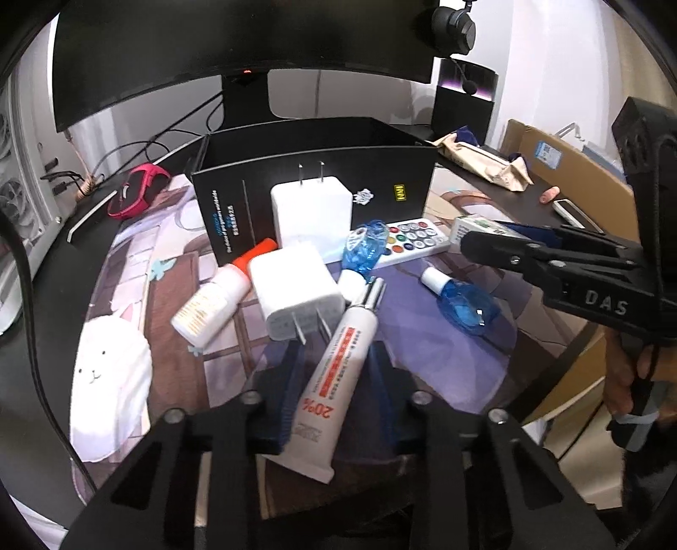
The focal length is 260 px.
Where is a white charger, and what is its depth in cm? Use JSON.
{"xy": [297, 291], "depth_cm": 12.7}
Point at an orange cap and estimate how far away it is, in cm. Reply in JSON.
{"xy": [245, 258], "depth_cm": 15.1}
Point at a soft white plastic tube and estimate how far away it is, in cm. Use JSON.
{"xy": [325, 400], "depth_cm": 9.8}
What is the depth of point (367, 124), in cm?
24.6
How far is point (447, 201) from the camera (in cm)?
26.1
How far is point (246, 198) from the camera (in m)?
0.148
